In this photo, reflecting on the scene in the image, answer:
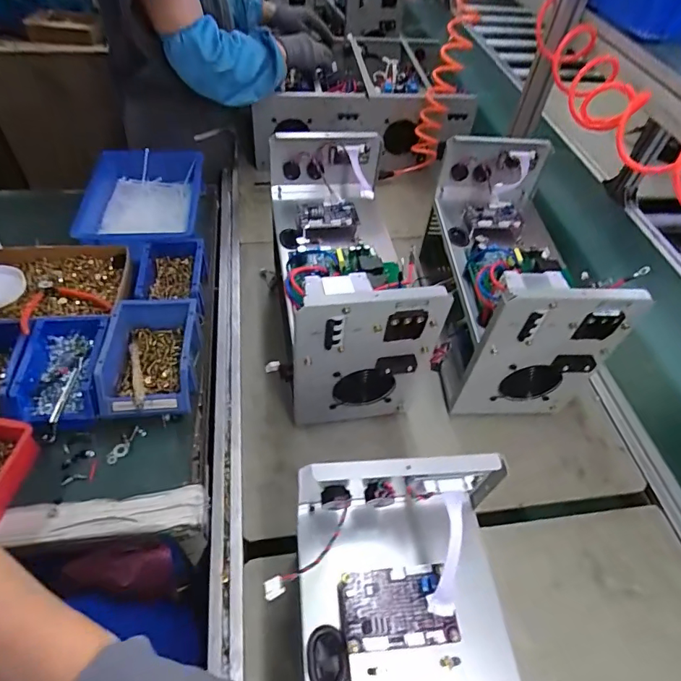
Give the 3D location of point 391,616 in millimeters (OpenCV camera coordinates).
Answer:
(43, 230, 380)

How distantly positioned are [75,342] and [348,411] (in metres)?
0.434

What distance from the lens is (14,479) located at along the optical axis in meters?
0.594

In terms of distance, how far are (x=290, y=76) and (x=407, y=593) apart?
107.6cm

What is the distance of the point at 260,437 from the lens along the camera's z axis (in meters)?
0.686

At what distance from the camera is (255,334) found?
2.596 feet

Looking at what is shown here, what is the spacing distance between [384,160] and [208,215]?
439mm

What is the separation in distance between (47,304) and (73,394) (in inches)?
6.92

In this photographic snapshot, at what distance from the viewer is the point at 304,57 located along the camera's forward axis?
0.997 metres

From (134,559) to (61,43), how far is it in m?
1.647

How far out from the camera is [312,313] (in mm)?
493

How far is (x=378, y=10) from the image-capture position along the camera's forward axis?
123.7 cm

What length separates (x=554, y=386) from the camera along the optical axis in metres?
0.665

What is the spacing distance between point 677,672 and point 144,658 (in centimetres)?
61.0

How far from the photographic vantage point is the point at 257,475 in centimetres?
64.5

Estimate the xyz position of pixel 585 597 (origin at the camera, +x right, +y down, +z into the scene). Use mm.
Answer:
(310, 325, 576)

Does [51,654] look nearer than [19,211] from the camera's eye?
Yes

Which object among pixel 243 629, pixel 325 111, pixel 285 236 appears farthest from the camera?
pixel 325 111

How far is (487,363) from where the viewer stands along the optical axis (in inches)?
24.08

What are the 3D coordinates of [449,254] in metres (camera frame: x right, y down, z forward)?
(0.175, -0.137, 0.730)

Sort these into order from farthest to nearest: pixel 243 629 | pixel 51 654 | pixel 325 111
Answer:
1. pixel 325 111
2. pixel 243 629
3. pixel 51 654

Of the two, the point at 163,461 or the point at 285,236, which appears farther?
the point at 285,236
